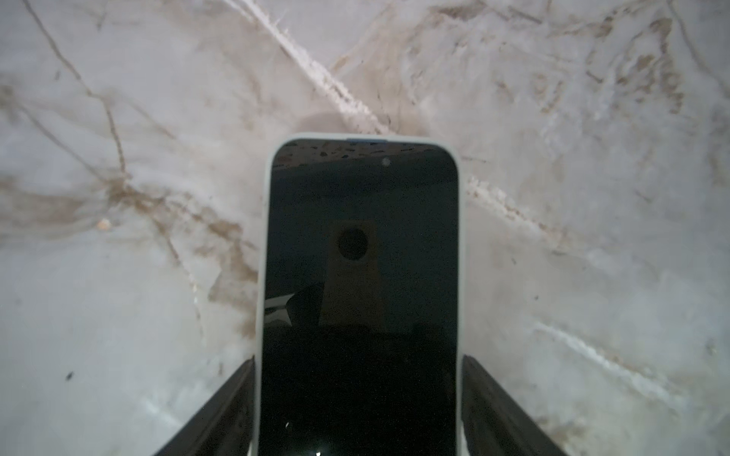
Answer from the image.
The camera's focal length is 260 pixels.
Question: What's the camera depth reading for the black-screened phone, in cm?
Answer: approximately 9.3 centimetres

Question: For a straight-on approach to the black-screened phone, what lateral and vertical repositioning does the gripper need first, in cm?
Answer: 0.1 centimetres right and 3.6 centimetres up

